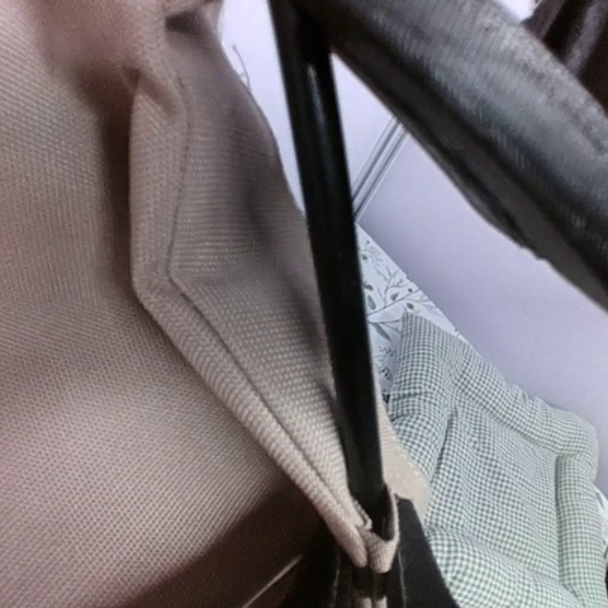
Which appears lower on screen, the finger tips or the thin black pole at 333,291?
the finger tips
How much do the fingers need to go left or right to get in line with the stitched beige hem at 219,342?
0.024 m left
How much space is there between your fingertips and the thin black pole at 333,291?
~0.061 m
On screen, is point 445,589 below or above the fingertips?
below
